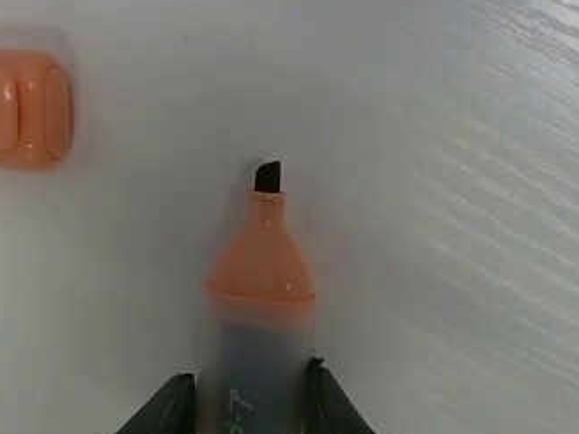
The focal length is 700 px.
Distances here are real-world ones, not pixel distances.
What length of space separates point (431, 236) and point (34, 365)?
9.4 cm

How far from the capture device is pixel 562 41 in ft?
0.436

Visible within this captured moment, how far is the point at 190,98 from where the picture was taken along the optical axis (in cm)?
14.4

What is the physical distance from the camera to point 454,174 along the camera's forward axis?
0.139 meters

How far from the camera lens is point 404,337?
145mm

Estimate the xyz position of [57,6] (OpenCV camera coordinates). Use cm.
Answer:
(-4.7, -4.2, 14.5)

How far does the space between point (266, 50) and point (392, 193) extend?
3.7 cm

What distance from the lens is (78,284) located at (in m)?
0.153

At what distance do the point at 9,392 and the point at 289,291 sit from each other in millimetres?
75

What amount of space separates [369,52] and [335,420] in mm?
70

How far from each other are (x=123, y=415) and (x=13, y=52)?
81 millimetres

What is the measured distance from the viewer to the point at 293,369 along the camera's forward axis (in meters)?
0.140

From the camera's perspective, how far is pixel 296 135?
142 mm

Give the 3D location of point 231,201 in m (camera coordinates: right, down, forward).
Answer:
(-0.012, -0.003, 0.146)

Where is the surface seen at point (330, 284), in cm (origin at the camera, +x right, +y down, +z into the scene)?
(0.8, 1.4, 14.5)

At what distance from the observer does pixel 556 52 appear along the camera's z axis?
0.437 ft

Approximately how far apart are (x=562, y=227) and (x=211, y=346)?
7.3 centimetres

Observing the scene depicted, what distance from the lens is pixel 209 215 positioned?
14.7 cm
